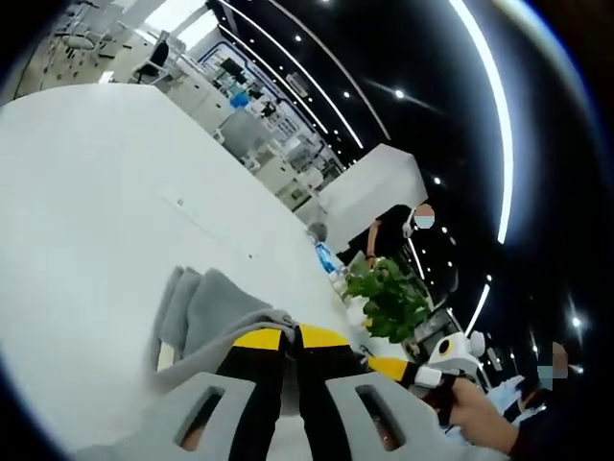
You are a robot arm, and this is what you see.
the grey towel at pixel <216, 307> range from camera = 0.271 meters
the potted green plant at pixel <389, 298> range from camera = 0.656 meters
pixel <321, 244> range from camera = 1.066 meters
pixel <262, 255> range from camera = 0.525 meters
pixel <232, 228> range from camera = 0.488 meters
